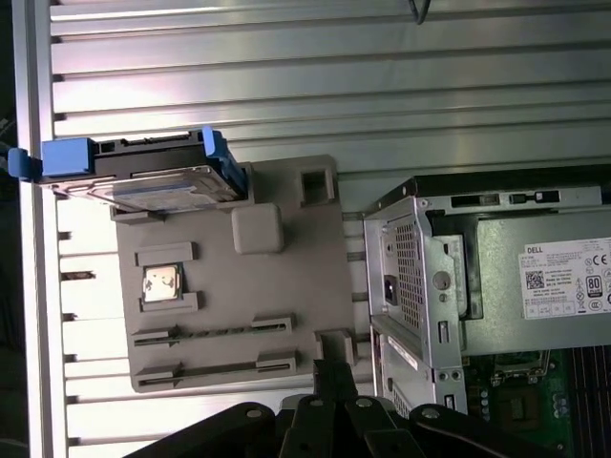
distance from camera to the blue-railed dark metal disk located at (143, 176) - 0.224 meters
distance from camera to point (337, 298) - 0.362 meters
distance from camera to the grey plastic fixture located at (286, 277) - 0.361 meters
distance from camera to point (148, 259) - 0.351 meters
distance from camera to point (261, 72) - 0.376 meters
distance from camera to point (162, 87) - 0.374 meters
